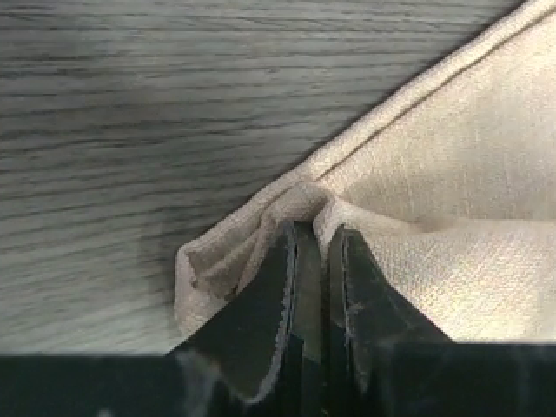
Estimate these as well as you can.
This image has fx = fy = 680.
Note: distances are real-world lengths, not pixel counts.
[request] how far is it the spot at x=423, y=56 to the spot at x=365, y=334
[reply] Around 93 millimeters
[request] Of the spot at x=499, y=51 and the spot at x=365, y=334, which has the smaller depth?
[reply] The spot at x=365, y=334
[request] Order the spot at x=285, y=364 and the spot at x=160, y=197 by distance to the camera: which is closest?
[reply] The spot at x=285, y=364
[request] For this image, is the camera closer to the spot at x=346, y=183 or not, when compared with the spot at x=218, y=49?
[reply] No
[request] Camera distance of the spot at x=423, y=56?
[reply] Around 158 millimeters
